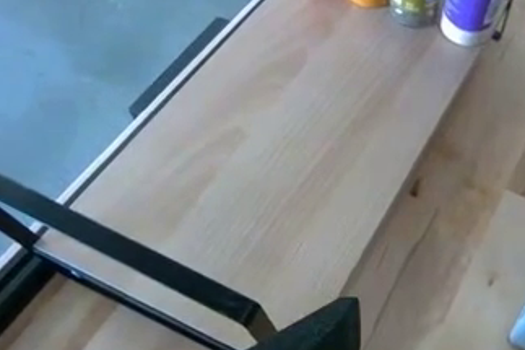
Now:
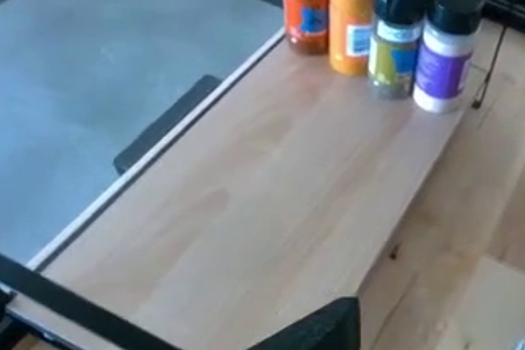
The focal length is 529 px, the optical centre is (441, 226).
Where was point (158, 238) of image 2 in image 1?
[177, 176]
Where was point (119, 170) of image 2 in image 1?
[132, 115]
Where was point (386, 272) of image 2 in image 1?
[406, 209]
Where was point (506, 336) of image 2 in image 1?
out of view
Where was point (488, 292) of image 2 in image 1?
[512, 227]
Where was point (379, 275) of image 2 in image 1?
[400, 213]
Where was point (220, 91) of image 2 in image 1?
[228, 31]
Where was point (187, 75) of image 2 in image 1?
[196, 20]
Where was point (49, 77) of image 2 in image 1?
[58, 27]
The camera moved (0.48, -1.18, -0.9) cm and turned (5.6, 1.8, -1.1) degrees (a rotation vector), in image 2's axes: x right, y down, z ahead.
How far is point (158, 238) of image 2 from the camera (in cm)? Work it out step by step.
Match in image 1: (177, 176)
Lens distortion: small
With the camera's turn undone = (177, 176) rotated by (-5.6, -1.8, 1.1) degrees = (158, 222)
Parallax in y = 222 - 238 = -16 px
Pixels from centre = 222 - 226 = -4 px
Depth = (focal length * move down - pixels from centre * move ahead) / parallax = (529 * (-1.18) - (-4) * (-0.9)) / (-16) = (-624.22 - 3.6) / (-16) = -627.82 / (-16) = 39.2 cm
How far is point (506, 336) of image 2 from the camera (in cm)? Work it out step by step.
Match in image 1: out of view, so can't triangulate
Depth by eye ~ 43.9 cm
